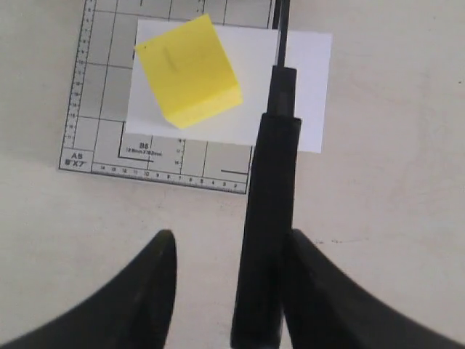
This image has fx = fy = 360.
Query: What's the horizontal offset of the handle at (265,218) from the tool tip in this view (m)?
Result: 0.013 metres to the right
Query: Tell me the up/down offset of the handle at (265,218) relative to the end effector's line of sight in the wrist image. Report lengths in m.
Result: 0.005 metres up
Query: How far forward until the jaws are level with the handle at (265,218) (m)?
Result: 0.014 metres
